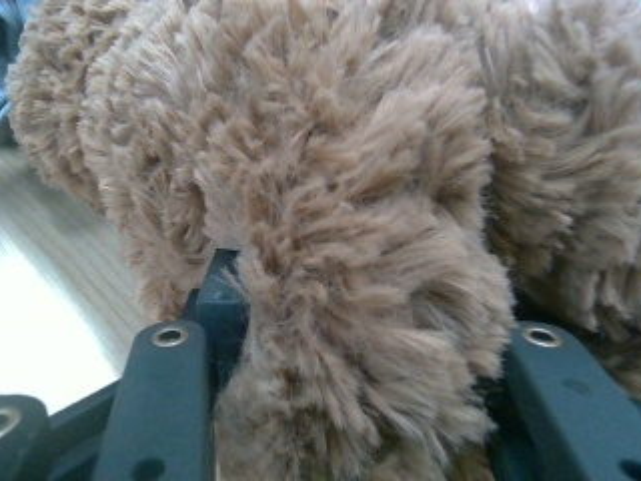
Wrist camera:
Figure out whether the surface at <35, 195> or the surface at <207, 127> is nearer the camera.
The surface at <207, 127>.
Where along the depth axis is the surface at <255, 283>, counting from the camera?
7.2 cm.
Give me the depth of the surface at <211, 155>.
8.2 cm.
does the surface at <29, 373> exceed 10 cm in distance from the camera
Yes.
Depth-wise, the surface at <505, 125> or the surface at <181, 455>: which comes first?
The surface at <181, 455>.
From the surface at <35, 195>, how far is the surface at <207, 127>?
22.2 cm.
